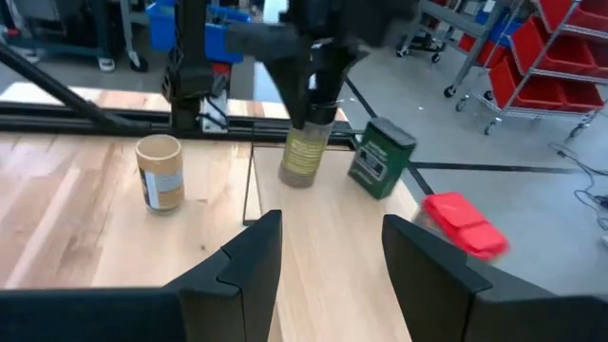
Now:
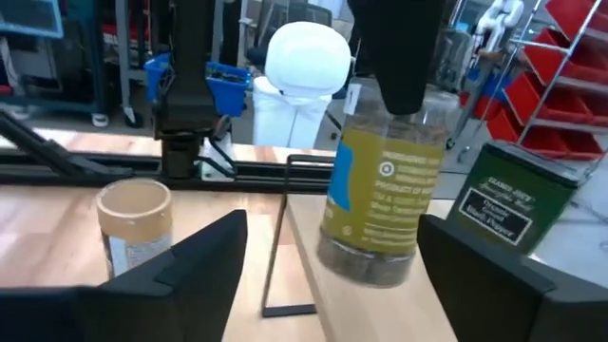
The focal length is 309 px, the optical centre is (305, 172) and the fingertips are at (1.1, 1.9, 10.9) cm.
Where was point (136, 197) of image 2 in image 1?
[159, 147]
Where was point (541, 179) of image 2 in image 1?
[392, 145]
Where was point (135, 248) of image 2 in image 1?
[161, 178]
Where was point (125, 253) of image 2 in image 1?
[155, 181]
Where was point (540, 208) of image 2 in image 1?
[390, 160]
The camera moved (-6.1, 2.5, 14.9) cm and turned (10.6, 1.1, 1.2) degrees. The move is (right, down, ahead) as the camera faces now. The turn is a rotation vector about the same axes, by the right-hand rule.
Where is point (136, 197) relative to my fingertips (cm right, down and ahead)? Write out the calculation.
Match in image 1: (159, 147)
Lens distortion: small, but the point shifts too little to triangulate reliably
Depth by eye ≈ 28.2 cm
Right of the camera = (x - centre x) × depth / focal length = (136 - 305) × 28.2 / 309 = -15.4 cm
Down from the camera = (y - centre y) × depth / focal length = (197 - 172) × 28.2 / 309 = 2.3 cm
From the fingertips = (right, down, depth) - fingertips = (-15.4, 2.3, 28.2) - (1.1, 1.9, 10.9) = (-16.5, 0.4, 17.3) cm
Between the fingers? no
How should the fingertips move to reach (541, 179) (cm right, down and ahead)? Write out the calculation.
Match in image 1: (392, 145)
Lens distortion: small
With the camera's turn undone = (392, 145) rotated by (-10.6, -1.1, -1.2) degrees = (386, 201)
Shift in x = 386 - 541 = -155 px
Pixels from centre = 386 - 305 = 81 px
Depth = (focal length × move right - pixels from centre × move ahead) / shift = (309 × (-6.1) - 81 × 14.9) / (-155) = (-1884.9 - 1206.9) / (-155) = -3091.8 / (-155) = 19.9 cm
Right of the camera ≈ 15.5 cm
Down from the camera ≈ 0.4 cm
From the fingertips = (right, down, depth) - fingertips = (15.5, 0.4, 19.9) - (1.1, 1.9, 10.9) = (14.4, -1.5, 9.0) cm
Between the fingers? no
